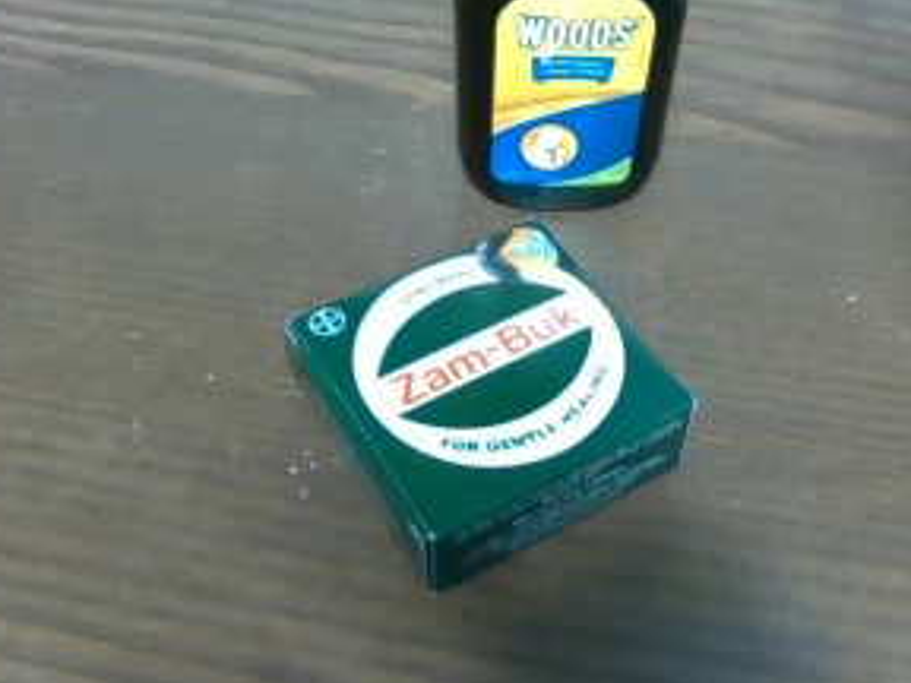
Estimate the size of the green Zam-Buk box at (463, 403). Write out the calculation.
True size: about 6.3 cm
Edge pixels: (358, 461), (616, 320)
Size in the image = sqrt((616 - 358)^2 + (461 - 320)^2) = 294 px
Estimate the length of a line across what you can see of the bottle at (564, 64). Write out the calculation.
True size: about 5.0 cm
Edge pixels: (460, 64), (675, 64)
Size in the image = 675 - 460 = 215 px
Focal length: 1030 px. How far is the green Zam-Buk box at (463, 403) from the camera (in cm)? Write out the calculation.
Distance = focal length * true size / size in the image = 1030 * 6.3 / 294 = 22.1 cm
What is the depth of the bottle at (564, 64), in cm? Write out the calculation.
Distance = focal length * true size / size in the image = 1030 * 5.0 / 215 = 24.0 cm
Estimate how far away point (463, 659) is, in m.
0.21
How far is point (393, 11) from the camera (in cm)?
31.4
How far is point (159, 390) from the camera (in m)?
0.24
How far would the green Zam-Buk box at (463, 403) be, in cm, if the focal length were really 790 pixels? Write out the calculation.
Distance = focal length * true size / size in the image = 790 * 6.3 / 294 = 16.9 cm
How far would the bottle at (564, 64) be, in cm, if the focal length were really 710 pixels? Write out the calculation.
Distance = focal length * true size / size in the image = 710 * 5.0 / 215 = 16.5 cm
